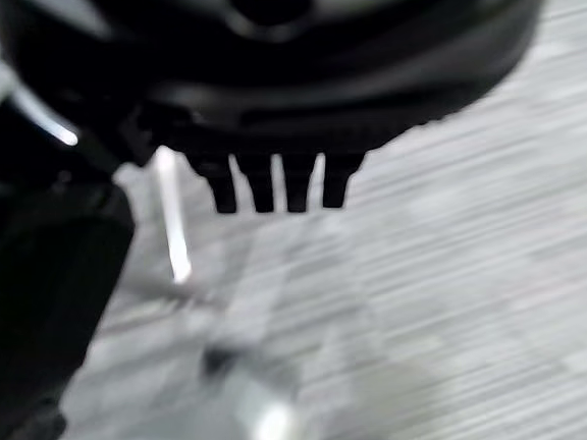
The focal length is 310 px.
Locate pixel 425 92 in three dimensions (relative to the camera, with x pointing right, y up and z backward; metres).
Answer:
(0.024, 0.024, -0.058)

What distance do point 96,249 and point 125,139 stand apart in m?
0.025

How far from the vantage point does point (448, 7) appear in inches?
1.88

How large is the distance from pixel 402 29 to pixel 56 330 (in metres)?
0.087

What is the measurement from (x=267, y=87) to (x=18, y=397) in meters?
0.080

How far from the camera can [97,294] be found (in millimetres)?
71

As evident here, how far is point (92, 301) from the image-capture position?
7.0 cm

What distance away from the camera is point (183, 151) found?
2.85 inches

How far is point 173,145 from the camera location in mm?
70

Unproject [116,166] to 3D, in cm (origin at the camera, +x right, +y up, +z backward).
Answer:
(-3.7, 1.1, -6.5)

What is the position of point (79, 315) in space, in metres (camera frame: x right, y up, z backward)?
(-0.048, -0.021, -0.068)

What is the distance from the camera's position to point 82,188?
2.36 inches

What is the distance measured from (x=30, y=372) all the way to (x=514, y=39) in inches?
4.50

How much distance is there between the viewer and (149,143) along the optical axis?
2.56 inches

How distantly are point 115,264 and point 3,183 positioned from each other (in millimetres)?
27

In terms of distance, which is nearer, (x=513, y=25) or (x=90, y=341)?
(x=513, y=25)

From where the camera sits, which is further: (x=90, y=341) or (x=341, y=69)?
(x=90, y=341)

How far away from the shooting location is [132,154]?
0.213 ft

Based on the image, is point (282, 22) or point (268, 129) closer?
point (282, 22)

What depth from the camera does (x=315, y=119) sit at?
64 millimetres

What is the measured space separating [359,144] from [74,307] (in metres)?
0.075
